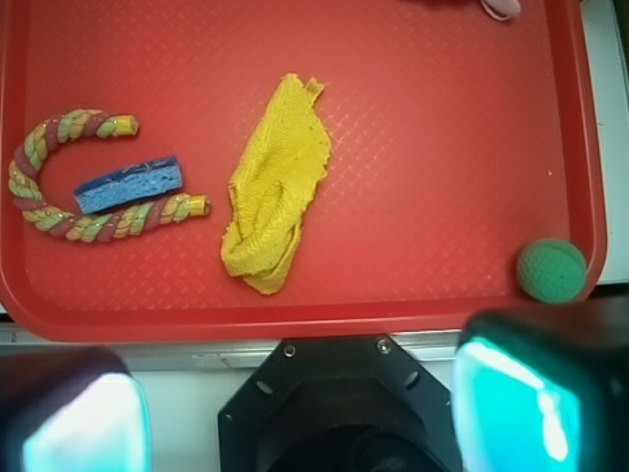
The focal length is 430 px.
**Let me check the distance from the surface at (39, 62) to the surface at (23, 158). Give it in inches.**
~2.9 inches.

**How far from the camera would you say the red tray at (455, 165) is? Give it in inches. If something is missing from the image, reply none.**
~11.7 inches.

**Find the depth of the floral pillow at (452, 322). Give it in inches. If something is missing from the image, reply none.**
none

